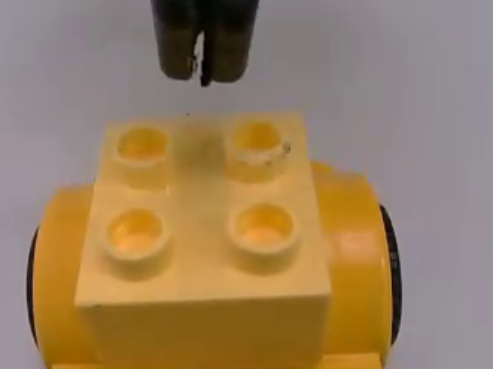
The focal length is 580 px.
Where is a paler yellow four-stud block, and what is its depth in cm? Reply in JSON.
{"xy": [206, 337], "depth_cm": 7.8}
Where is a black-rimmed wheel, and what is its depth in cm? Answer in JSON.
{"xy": [389, 273], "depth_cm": 8.8}
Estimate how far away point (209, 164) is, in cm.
8.6
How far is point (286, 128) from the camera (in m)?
0.088
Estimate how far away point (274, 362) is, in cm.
8.2
